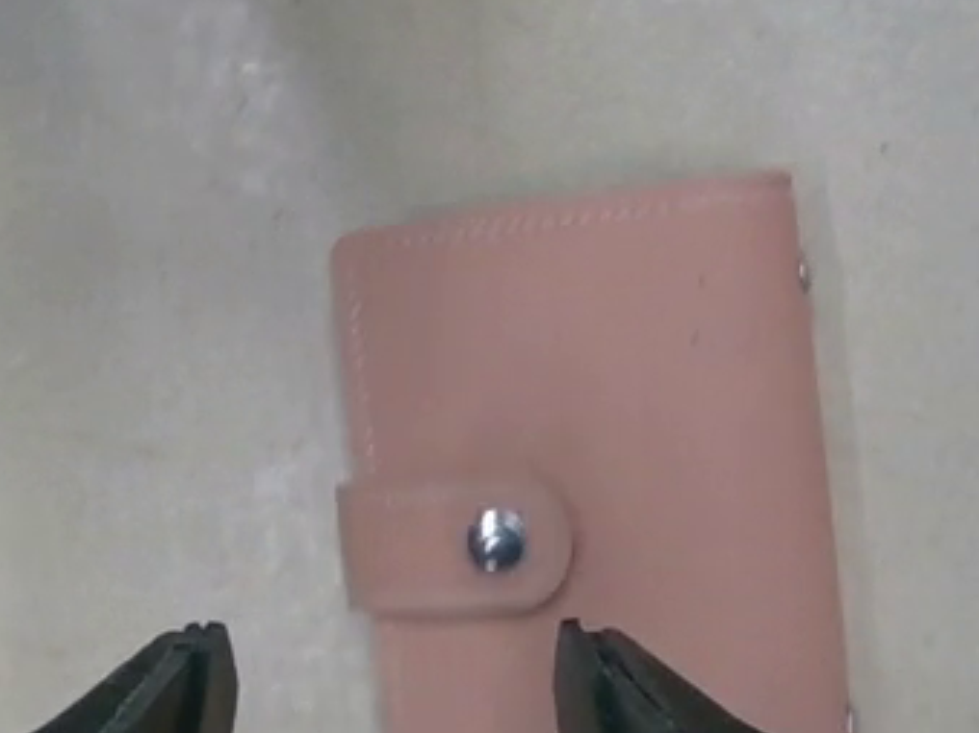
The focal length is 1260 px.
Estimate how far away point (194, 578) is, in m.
0.242
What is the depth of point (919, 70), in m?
0.205
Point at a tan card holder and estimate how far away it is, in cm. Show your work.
Pixel: (587, 486)
Endpoints: (345, 552), (827, 491)
Span in the image = √((827 - 345)² + (552 - 491)²) = 486 px
Actual span ≈ 8.6 cm
Distance from the camera = focal length · actual span / span in the image = 1260 · 8.6 / 486 = 22.3 cm
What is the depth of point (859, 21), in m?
0.208
